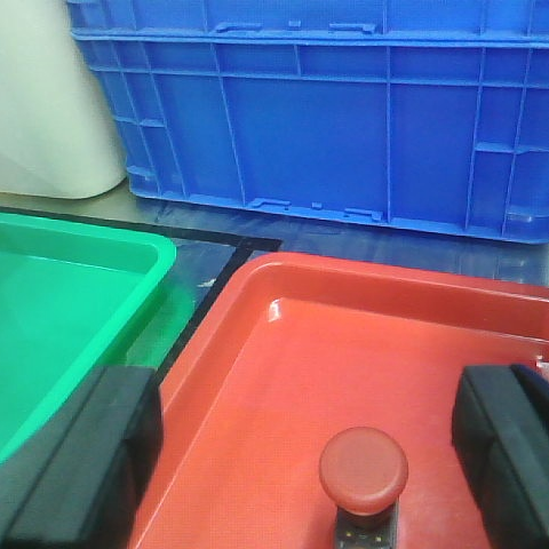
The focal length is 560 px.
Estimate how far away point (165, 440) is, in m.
0.327
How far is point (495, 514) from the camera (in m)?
0.088
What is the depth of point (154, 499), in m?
0.313
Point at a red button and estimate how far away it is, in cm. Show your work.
Pixel: (364, 468)
Edge pixels: (323, 450), (402, 490)
Size in the image = sqrt((402 - 323)^2 + (490 - 450)^2) = 89 px
Physical size: about 3.6 cm
Depth = focal length * physical size / size in the image = 560 * 3.6 / 89 = 22.7 cm
